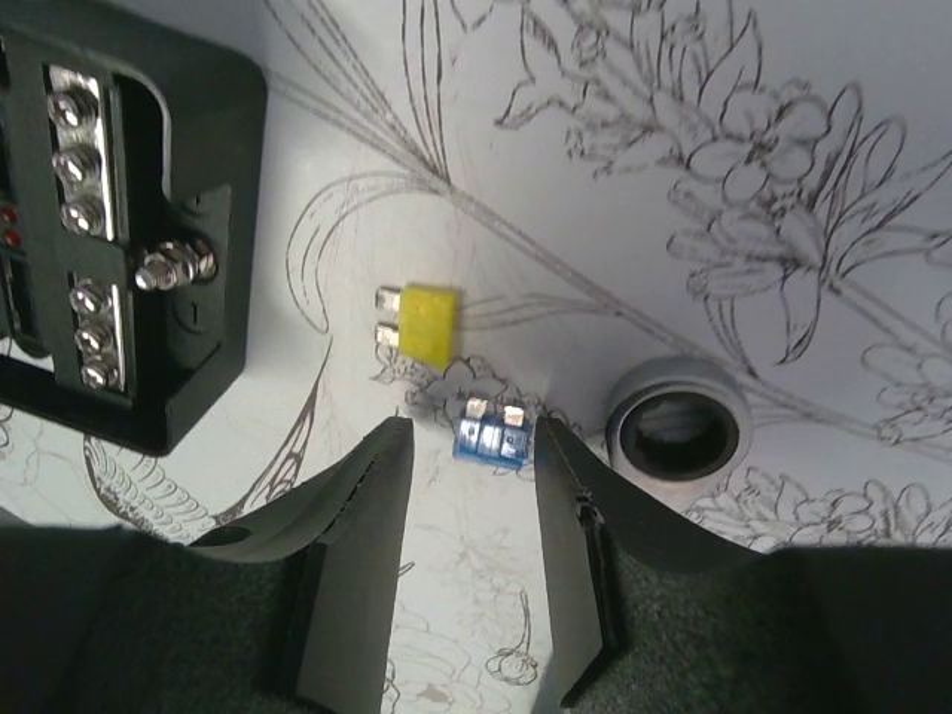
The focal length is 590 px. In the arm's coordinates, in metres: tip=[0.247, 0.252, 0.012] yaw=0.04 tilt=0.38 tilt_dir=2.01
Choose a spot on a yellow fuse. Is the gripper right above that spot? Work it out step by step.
Yellow fuse: pixel (424, 311)
Spot straight below the gripper: (461, 421)
Offset right in the picture ≈ -0.008 m
Offset up in the picture ≈ 0.032 m
Picture right, in the arm's axes = (cos(yaw), sin(yaw)) = (cos(0.04), sin(0.04)) = (0.999, 0.040)
Picture up, in the arm's axes = (-sin(yaw), cos(yaw)) = (-0.040, 0.999)
Move = offset right × picture right + offset up × picture up = -0.008 × (0.999, 0.040) + 0.032 × (-0.040, 0.999) = (-0.009, 0.032) m
New position = tip + move = (0.247, 0.252) + (-0.009, 0.032) = (0.238, 0.284) m
Distance to move = √((-0.009)² + 0.032²) = 0.033 m
Lined up (within 0.02 m)? 0.033 ≥ 0.02, so no
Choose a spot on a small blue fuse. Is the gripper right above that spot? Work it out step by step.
Small blue fuse: pixel (494, 435)
Spot straight below the gripper: (461, 421)
Offset right in the picture ≈ 0.009 m
Offset up in the picture ≈ -0.002 m
Picture right, in the arm's axes = (cos(yaw), sin(yaw)) = (cos(0.04), sin(0.04)) = (0.999, 0.040)
Picture up, in the arm's axes = (-sin(yaw), cos(yaw)) = (-0.040, 0.999)
Move = offset right × picture right + offset up × picture up = 0.009 × (0.999, 0.040) + (-0.002) × (-0.040, 0.999) = (0.009, -0.002) m
New position = tip + move = (0.247, 0.252) + (0.009, -0.002) = (0.256, 0.250) m
Distance to move = √(0.009² + (-0.002)²) = 0.009 m
Lined up (within 0.02 m)? 0.009 < 0.02, so yes
